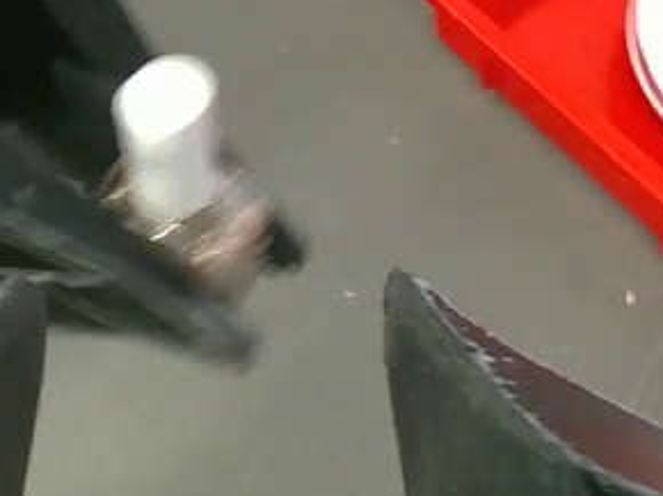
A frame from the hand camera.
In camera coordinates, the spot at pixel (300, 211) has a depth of 22.4 inches.
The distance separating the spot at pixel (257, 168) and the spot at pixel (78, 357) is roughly 6.5 inches.
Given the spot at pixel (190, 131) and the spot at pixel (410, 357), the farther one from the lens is the spot at pixel (190, 131).
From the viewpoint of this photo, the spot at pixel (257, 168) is 22.9 inches away.
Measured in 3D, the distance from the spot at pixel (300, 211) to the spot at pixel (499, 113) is 5.6 inches.
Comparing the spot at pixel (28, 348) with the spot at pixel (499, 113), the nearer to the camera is the spot at pixel (28, 348).
